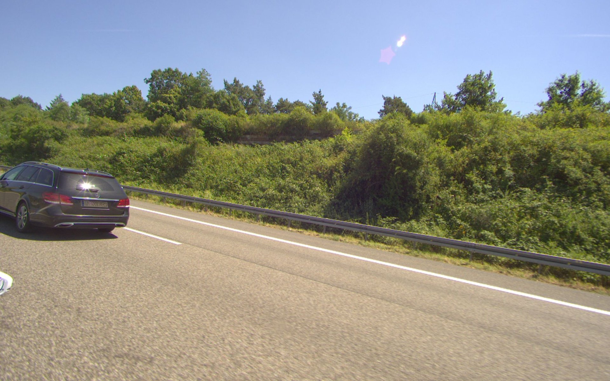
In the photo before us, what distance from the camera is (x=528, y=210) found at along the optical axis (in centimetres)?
1371

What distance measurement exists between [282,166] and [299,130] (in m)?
7.11

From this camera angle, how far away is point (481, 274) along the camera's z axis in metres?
9.27

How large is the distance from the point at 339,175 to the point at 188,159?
1373 centimetres

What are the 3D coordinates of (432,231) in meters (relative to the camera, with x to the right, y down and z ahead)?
(5.71, 1.44, 14.24)

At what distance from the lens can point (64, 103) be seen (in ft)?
222

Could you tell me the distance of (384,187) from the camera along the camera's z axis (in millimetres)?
17215

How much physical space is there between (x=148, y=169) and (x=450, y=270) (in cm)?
2631

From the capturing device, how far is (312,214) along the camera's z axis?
1676 centimetres

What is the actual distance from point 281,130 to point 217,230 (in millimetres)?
20546

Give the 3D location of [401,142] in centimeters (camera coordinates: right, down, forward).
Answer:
(509, -295, 1684)

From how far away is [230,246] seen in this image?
8355 millimetres

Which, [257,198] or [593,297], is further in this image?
[257,198]

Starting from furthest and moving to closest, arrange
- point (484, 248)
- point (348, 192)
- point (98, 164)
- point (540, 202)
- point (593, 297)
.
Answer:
1. point (98, 164)
2. point (348, 192)
3. point (540, 202)
4. point (484, 248)
5. point (593, 297)

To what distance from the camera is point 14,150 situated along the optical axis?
1809 inches

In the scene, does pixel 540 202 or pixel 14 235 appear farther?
pixel 540 202

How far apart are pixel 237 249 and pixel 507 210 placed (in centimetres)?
1209

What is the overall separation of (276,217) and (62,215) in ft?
40.9

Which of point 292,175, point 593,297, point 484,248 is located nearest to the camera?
point 593,297

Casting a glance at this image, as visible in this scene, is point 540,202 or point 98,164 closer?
point 540,202

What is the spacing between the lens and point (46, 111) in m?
70.3

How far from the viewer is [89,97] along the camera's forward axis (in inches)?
3024

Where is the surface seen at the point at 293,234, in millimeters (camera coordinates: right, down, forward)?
(-564, 1435, 13282)
